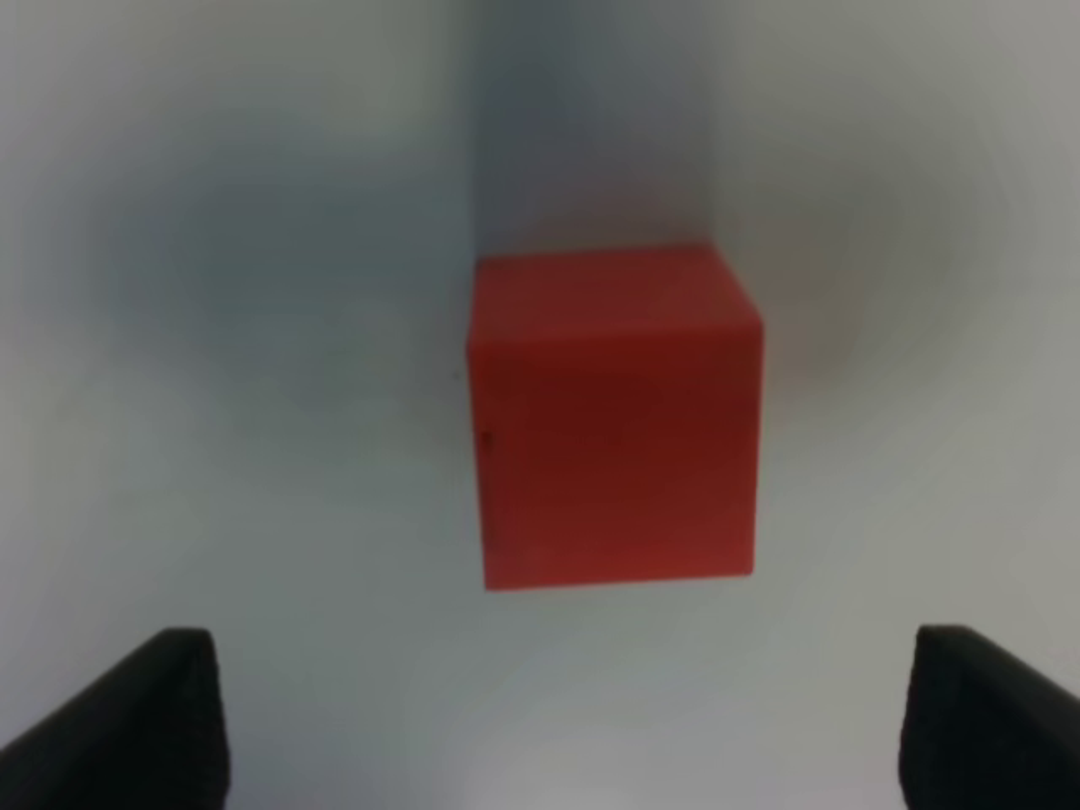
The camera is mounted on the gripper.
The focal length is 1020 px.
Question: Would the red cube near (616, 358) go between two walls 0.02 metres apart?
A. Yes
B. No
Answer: B.

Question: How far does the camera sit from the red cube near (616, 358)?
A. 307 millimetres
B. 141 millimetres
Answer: B.

